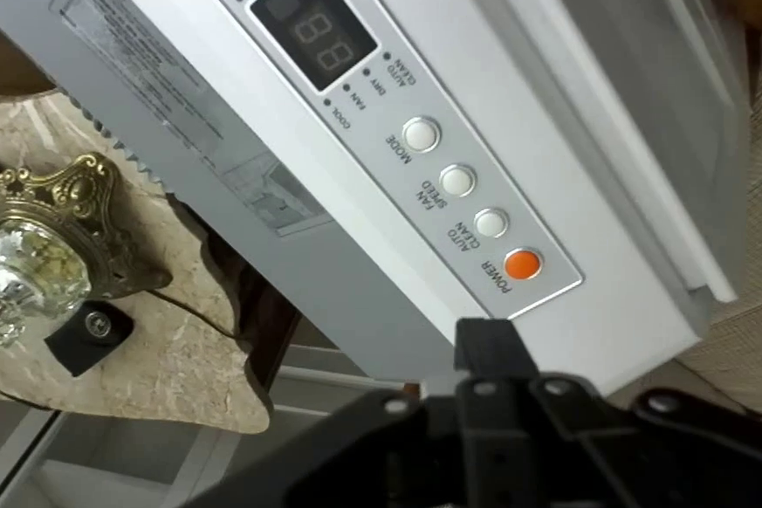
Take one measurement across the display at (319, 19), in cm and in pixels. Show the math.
Actual size ≈ 2.8 cm
Opposite edges: (284, 49), (343, 0)
Size in the image = sqrt((343 - 284)^2 + (49 - 0)^2) = 77 px
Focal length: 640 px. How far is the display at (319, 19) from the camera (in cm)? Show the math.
Depth = focal length * actual size / size in the image = 640 * 2.8 / 77 = 23.3 cm
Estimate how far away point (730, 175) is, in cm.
33.3
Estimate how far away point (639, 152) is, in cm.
25.9
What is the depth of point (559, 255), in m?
0.282
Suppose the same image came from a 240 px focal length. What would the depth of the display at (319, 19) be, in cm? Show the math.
Depth = focal length * actual size / size in the image = 240 * 2.8 / 77 = 8.7 cm
